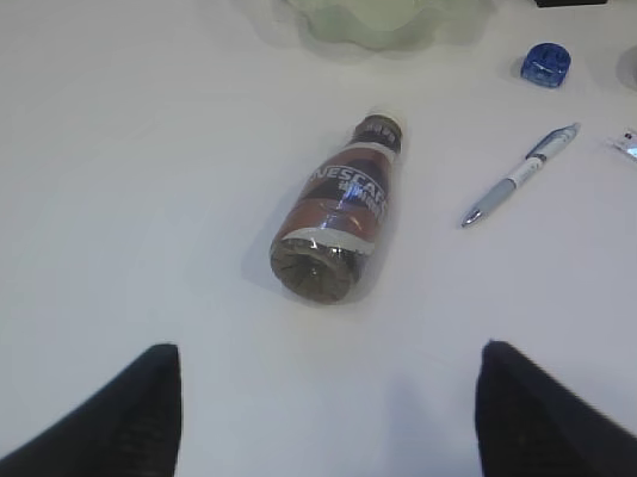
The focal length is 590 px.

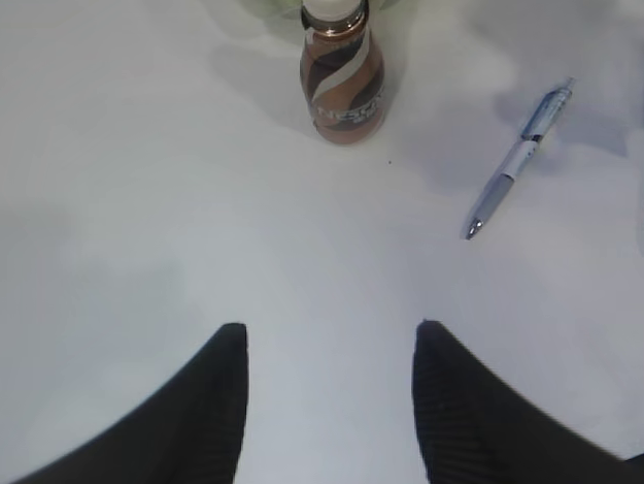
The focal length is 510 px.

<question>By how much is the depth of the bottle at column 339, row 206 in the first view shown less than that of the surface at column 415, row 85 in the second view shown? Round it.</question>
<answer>2in</answer>
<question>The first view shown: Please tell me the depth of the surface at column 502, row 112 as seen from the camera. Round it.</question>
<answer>19in</answer>
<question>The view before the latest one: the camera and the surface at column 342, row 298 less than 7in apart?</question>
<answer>no</answer>
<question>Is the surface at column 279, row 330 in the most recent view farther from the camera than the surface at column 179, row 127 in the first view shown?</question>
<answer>no</answer>
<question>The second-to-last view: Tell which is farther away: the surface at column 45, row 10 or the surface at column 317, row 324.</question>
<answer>the surface at column 45, row 10</answer>
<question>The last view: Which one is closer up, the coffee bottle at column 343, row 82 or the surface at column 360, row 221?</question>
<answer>the coffee bottle at column 343, row 82</answer>
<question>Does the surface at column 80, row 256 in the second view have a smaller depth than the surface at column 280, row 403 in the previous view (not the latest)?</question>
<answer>no</answer>
